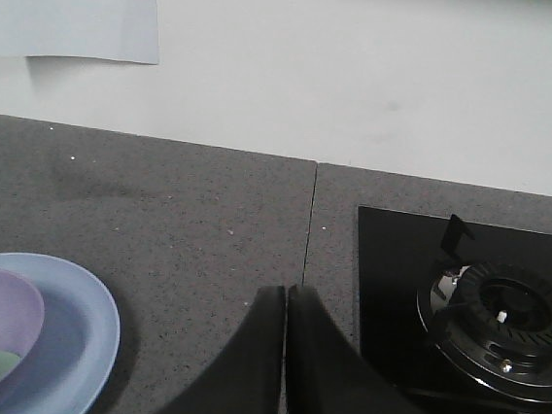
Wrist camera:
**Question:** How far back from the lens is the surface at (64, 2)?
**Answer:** The depth is 60.9 cm.

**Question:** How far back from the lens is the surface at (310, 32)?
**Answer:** The depth is 61.1 cm.

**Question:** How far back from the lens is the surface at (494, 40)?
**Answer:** The depth is 58.1 cm.

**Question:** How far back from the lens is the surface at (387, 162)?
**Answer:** The depth is 70.5 cm.

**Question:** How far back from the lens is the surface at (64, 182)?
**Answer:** The depth is 62.6 cm.

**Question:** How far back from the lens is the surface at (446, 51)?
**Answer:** The depth is 59.7 cm.

